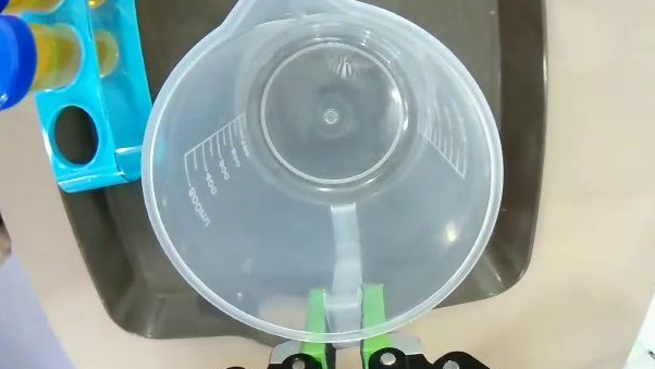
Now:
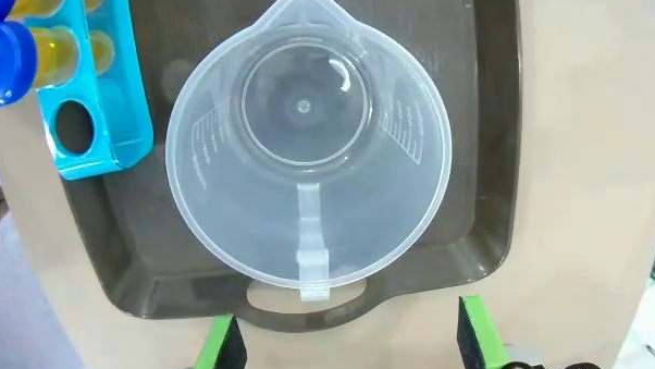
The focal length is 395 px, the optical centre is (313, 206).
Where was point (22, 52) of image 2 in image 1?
[20, 51]
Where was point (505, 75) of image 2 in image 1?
[530, 85]
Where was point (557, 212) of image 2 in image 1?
[574, 224]
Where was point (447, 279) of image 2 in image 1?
[466, 294]
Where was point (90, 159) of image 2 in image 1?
[93, 170]
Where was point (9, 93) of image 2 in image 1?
[4, 96]
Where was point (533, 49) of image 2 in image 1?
[555, 58]
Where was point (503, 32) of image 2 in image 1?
[529, 40]
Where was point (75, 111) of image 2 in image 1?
[77, 118]
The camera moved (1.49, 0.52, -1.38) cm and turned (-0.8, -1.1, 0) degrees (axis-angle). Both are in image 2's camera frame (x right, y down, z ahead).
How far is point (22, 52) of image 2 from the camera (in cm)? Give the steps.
In image 1: (20, 51)
Lens distortion: too large to triangulate
Depth ~ 10.9 cm
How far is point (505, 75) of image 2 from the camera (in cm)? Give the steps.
In image 1: (530, 85)
Lens distortion: too large to triangulate
Depth ~ 20.7 cm
